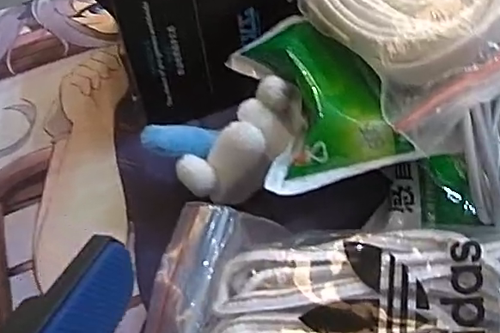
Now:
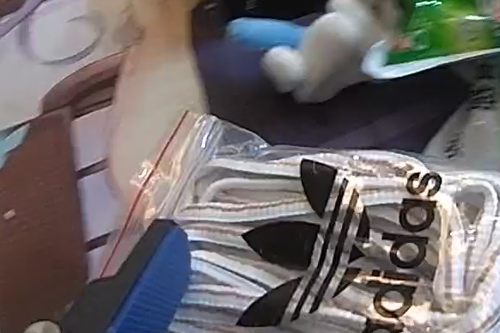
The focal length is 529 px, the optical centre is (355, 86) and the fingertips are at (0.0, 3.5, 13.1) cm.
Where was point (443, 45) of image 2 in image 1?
[346, 155]
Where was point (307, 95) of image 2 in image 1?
[221, 199]
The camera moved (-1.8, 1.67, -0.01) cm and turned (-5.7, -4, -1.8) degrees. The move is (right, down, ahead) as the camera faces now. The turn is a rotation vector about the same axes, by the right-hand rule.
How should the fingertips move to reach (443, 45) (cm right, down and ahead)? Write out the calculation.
Same point in image 1: (346, 155)
Lens distortion: small
Corrected for the turn = (346, 155) rotated by (5.7, 4, 1.8) degrees = (382, 102)
Shift in x = 382 - 443 = -61 px
Pixels from centre = 382 - 355 = 27 px
Depth = (focal length * move right - pixels from centre * move ahead) / shift = (529 * (-1.8) - 27 * (-0.01)) / (-61) = (-952.2 - (-0.27)) / (-61) = -951.93 / (-61) = 15.6 cm
Right of the camera = (x - centre x) * depth / focal length = (443 - 355) * 15.6 / 529 = 2.6 cm
Down from the camera = (y - centre y) * depth / focal length = (45 - 86) * 15.6 / 529 = -1.2 cm
Offset = (right, down, depth) - fingertips = (2.6, -1.2, 15.6) - (0.0, 3.5, 13.1) = (2.6, -4.7, 2.5) cm
Would the fingertips close on that exact spot? no
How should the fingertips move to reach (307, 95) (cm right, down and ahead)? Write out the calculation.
Same point in image 1: (221, 199)
Lens distortion: too large to triangulate
Depth by eye ≈ 17.4 cm
Right of the camera = (x - centre x) * depth / focal length = (307 - 355) * 17.4 / 529 = -1.6 cm
Down from the camera = (y - centre y) * depth / focal length = (95 - 86) * 17.4 / 529 = 0.3 cm
Offset = (right, down, depth) - fingertips = (-1.6, 0.3, 17.4) - (0.0, 3.5, 13.1) = (-1.6, -3.2, 4.3) cm
Would the fingertips close on that exact spot? no
